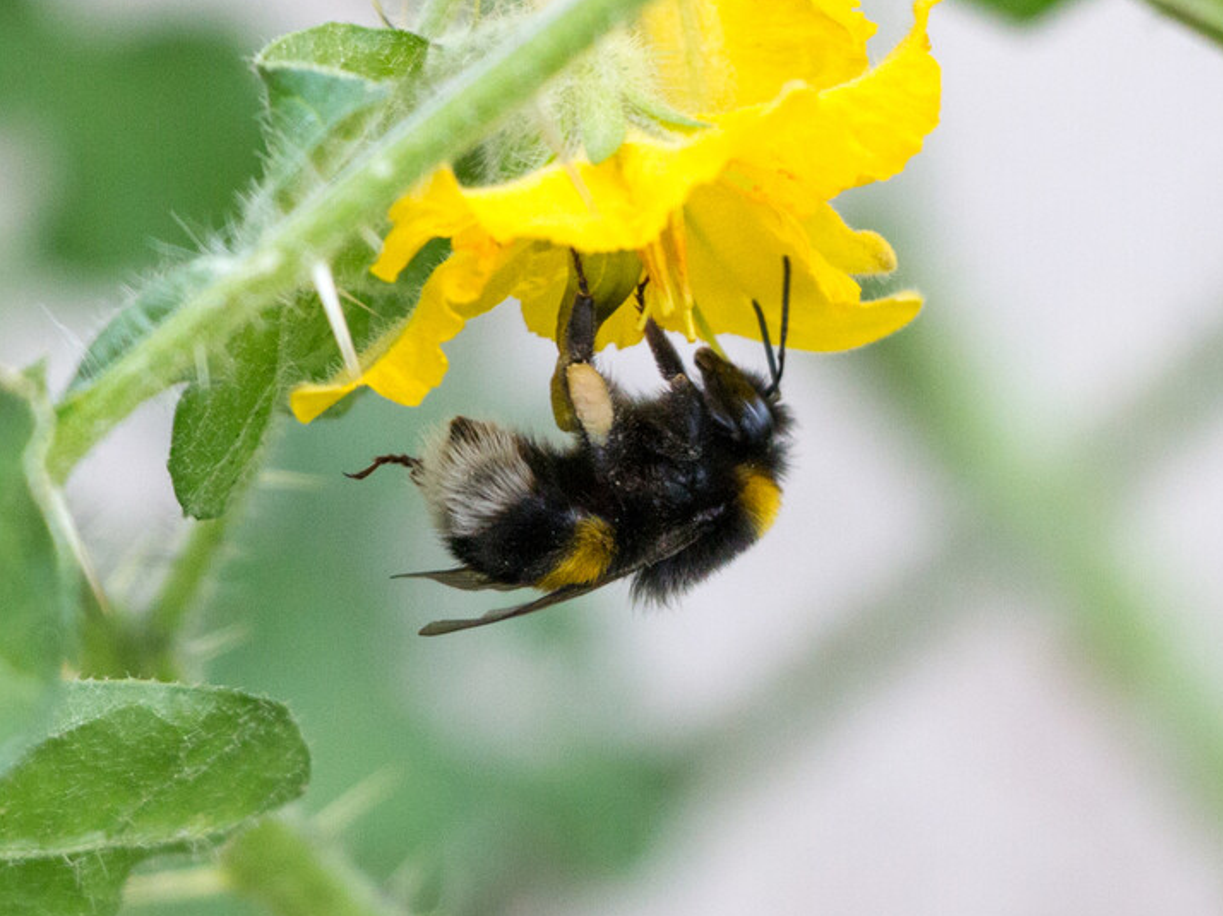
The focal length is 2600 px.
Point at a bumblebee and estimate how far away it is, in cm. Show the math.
Position in the image: (610, 476)
Edges: (405, 576), (785, 411)
Size in the image = sqrt((785 - 405)^2 + (576 - 411)^2) = 414 px
Actual size ≈ 2.0 cm
Depth = focal length * actual size / size in the image = 2600 * 2.0 / 414 = 12.6 cm
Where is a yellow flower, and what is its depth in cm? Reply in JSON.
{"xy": [692, 180], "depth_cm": 10.0}
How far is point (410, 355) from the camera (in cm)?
10.4
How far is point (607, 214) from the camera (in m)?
0.101
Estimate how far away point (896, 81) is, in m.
0.103
